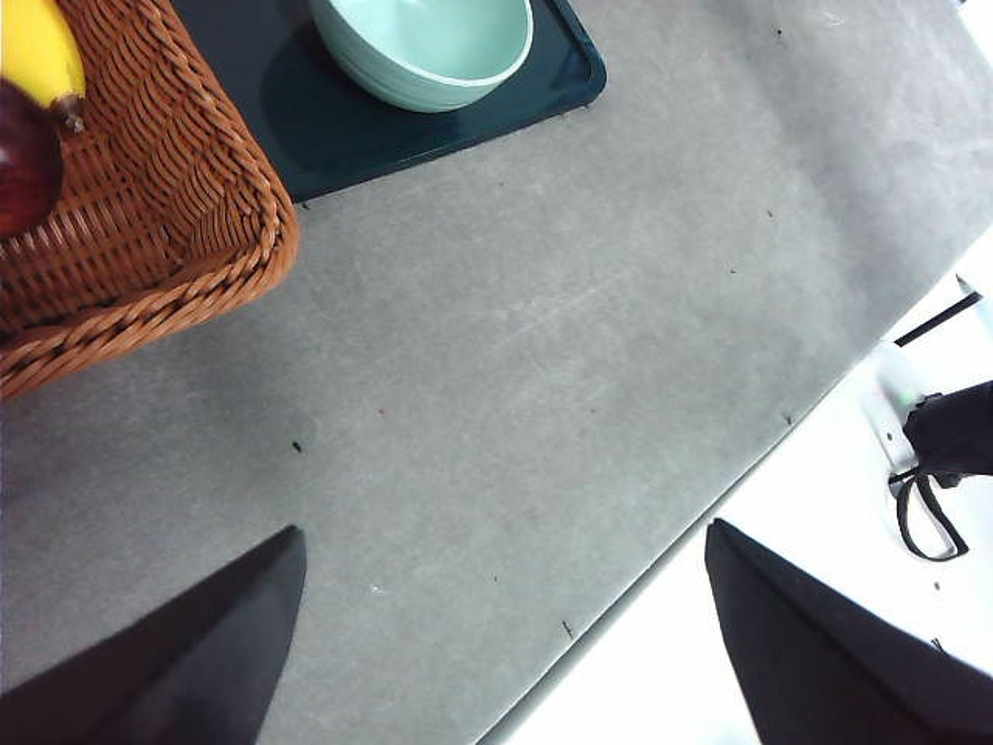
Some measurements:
Operator: in gripper frame, up/down to the plum near (19, 163)? No need to be exact.
Robot: up by 5 cm
Operator: Distance between end-effector fingertips and the basket near (155, 235)? No need to be exact.
Robot: about 25 cm
Operator: Camera distance of the plum near (19, 163)? No need to be exact.
Robot: about 24 cm
Operator: Looking at the image, is the plum near (19, 163) situated on the gripper's left or right?
Robot: left
